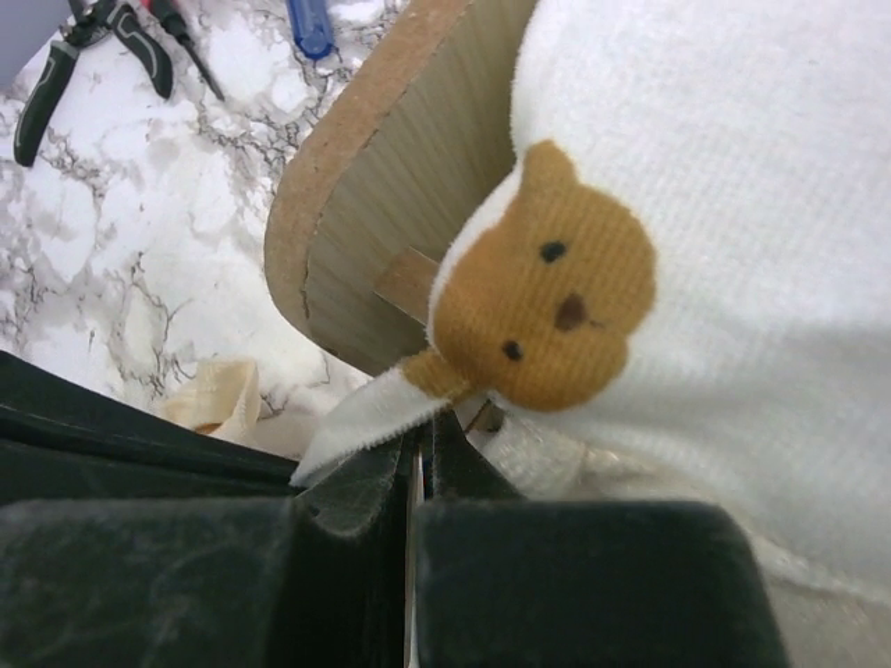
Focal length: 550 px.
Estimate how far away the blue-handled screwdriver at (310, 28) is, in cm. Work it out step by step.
Physical span ≈ 2.2 cm
Edges: (292, 32), (329, 25)
Span in pixels = √((329 - 292)² + (32 - 25)²) = 38 px
Depth = focal length · physical span / span in pixels = 550 · 2.2 / 38 = 31.8 cm
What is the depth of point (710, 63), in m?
0.061
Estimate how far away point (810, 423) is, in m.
0.058
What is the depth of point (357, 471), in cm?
9.3
